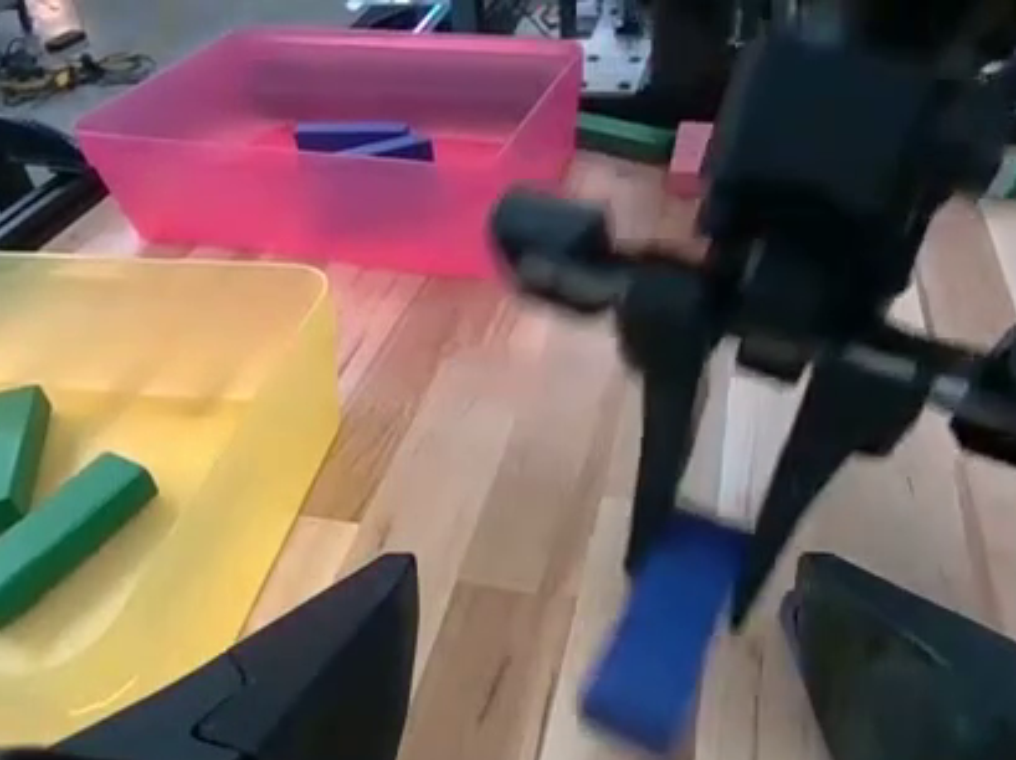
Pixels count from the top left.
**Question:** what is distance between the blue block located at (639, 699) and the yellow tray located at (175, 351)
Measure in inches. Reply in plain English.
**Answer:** Straight-line distance, the blue block located at (639, 699) to the yellow tray located at (175, 351): 10.9 in.

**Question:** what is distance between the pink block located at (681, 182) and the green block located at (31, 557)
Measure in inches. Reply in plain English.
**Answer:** Straight-line distance, the pink block located at (681, 182) to the green block located at (31, 557): 15.2 in.

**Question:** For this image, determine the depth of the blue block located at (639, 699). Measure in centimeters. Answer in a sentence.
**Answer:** Measured from the camera, the blue block located at (639, 699) is 19.7 cm away.

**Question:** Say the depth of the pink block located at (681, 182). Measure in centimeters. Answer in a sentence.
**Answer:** The camera is separated from the pink block located at (681, 182) by 48.2 cm.

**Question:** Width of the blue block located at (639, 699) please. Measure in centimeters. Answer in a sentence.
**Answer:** A grasp on the blue block located at (639, 699) requires a jaw opening of about 2.3 cm.

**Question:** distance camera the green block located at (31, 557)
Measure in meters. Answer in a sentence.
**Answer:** From the viewpoint of this photo, the green block located at (31, 557) is 0.283 m away.

